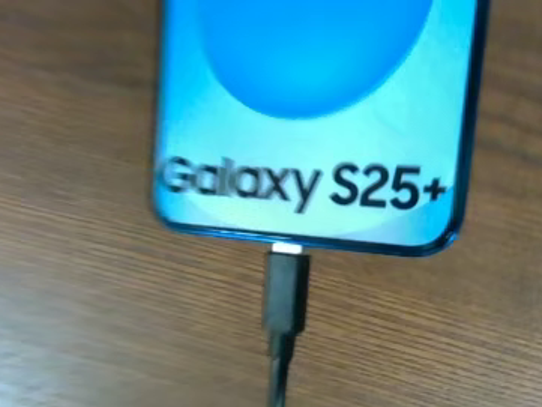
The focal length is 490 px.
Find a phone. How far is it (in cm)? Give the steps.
Location: (317, 99)
Edge pixels: (156, 111), (471, 129)
Apparent span = sqrt((471 - 156)**2 + (129 - 111)**2) = 316 px
True span ~ 7.3 cm
Distance = focal length * true span / apparent span = 490 * 7.3 / 316 = 11.3 cm
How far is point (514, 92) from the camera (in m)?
0.181
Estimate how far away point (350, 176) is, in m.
0.104
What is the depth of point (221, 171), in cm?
11.3
